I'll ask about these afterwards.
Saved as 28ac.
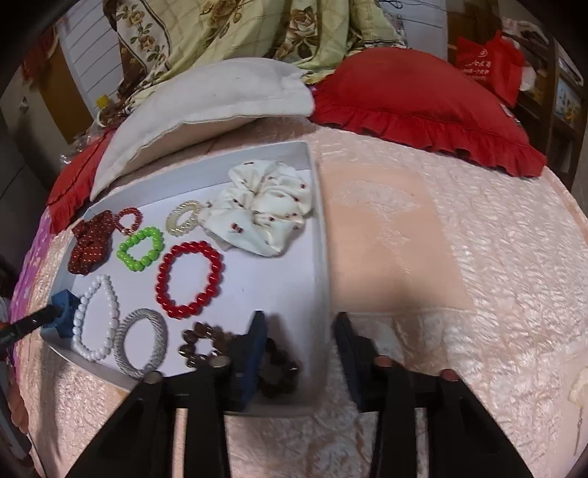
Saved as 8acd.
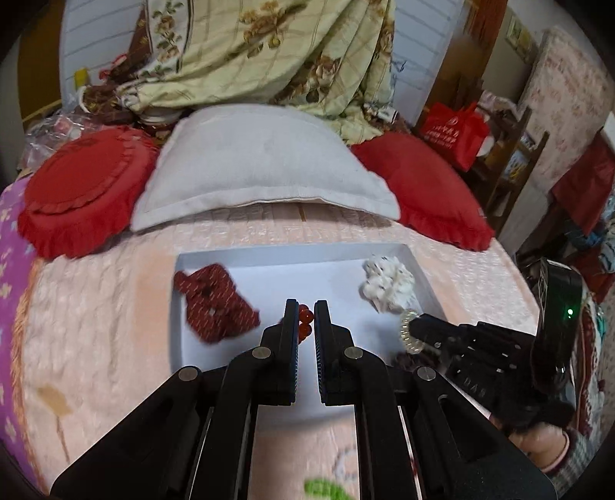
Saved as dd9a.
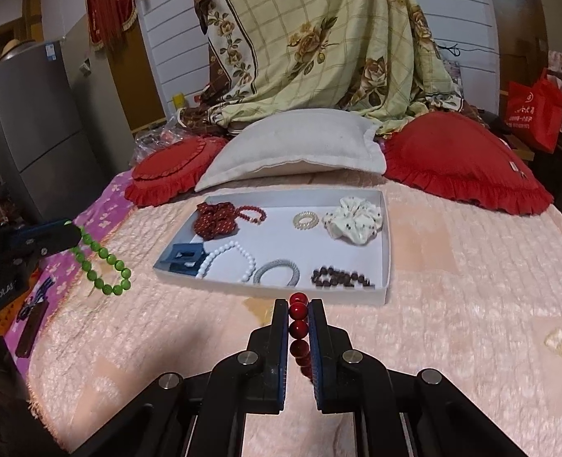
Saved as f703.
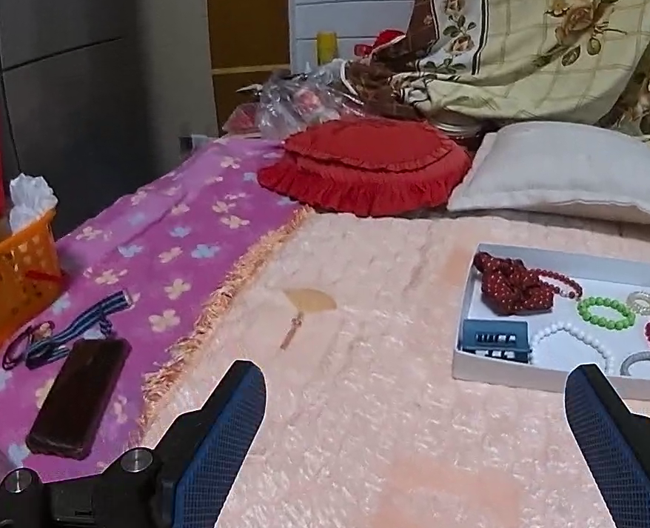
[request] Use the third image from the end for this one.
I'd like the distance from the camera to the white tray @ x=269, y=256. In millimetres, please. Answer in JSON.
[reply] {"answer_mm": 301}
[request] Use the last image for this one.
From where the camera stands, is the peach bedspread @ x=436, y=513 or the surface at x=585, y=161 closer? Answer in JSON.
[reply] {"answer": "peach bedspread @ x=436, y=513"}
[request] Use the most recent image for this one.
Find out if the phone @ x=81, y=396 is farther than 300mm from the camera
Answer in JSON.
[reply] {"answer": true}
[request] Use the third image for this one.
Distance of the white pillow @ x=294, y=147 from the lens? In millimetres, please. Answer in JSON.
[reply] {"answer_mm": 488}
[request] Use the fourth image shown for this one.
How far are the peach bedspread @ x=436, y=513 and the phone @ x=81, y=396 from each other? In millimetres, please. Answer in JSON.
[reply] {"answer_mm": 348}
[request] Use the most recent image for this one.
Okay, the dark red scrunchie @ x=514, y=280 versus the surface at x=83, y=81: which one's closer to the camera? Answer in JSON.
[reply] {"answer": "dark red scrunchie @ x=514, y=280"}
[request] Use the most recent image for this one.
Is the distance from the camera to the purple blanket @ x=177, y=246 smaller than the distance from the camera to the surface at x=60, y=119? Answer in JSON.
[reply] {"answer": true}
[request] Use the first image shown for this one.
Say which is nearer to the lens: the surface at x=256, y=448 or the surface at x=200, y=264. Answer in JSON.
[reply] {"answer": "surface at x=256, y=448"}
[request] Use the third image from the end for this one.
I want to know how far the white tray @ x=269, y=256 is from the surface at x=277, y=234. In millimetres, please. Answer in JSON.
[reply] {"answer_mm": 57}
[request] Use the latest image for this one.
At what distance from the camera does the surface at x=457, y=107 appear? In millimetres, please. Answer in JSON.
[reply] {"answer_mm": 990}
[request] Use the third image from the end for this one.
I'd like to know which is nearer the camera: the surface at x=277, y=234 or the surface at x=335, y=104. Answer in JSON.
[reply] {"answer": "surface at x=277, y=234"}
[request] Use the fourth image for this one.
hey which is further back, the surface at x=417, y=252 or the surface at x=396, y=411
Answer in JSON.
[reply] {"answer": "surface at x=417, y=252"}
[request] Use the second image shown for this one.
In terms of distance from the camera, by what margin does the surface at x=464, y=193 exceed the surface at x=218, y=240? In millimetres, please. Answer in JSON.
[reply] {"answer_mm": 135}
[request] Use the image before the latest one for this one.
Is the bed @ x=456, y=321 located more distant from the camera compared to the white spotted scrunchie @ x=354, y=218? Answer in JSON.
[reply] {"answer": false}
